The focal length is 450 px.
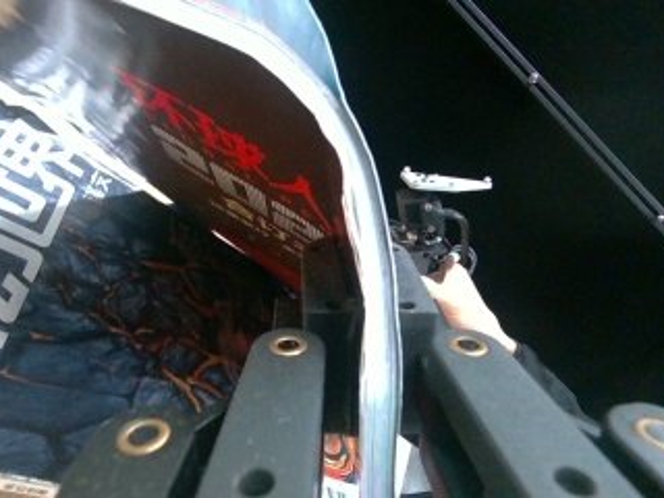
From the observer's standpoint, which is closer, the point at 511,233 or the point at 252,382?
the point at 252,382

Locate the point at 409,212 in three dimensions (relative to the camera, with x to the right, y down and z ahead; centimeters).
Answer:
(6.7, -3.2, 40.0)

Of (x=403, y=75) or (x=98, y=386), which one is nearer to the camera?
(x=98, y=386)

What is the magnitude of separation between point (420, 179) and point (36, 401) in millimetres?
327

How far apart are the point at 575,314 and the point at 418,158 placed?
556 mm

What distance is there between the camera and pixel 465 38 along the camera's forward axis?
1053mm

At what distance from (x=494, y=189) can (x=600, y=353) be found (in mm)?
496

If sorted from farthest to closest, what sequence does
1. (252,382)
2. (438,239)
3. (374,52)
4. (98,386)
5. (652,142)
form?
1. (374,52)
2. (652,142)
3. (438,239)
4. (98,386)
5. (252,382)

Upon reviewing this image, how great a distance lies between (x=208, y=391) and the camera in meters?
0.203

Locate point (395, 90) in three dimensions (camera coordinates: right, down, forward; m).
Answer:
(0.155, -0.394, 1.127)

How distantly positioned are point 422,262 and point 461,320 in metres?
0.063

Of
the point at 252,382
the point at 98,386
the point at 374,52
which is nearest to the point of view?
the point at 252,382

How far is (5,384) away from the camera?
0.139 meters

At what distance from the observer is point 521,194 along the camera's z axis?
111.9cm

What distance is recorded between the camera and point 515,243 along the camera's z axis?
115.3cm

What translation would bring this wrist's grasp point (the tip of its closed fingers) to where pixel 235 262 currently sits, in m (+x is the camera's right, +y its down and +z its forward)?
(-0.068, 0.002, 0.188)

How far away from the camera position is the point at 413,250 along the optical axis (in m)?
0.400

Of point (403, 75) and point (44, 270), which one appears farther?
point (403, 75)

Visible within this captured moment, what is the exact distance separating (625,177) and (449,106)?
41.6cm

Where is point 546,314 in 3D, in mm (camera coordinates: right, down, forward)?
(544, 167, 1178)

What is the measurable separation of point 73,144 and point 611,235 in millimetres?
1157

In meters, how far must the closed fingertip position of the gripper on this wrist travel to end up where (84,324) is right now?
0.123

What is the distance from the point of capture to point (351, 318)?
82mm

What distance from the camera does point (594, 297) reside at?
1.143 m

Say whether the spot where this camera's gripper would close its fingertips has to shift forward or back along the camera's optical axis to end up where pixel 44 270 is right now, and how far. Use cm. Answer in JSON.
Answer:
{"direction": "forward", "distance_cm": 6.6}

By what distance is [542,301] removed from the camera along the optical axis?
117.4 centimetres

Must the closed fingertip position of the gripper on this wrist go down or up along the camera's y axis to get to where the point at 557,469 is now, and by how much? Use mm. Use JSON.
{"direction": "down", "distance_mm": 17}
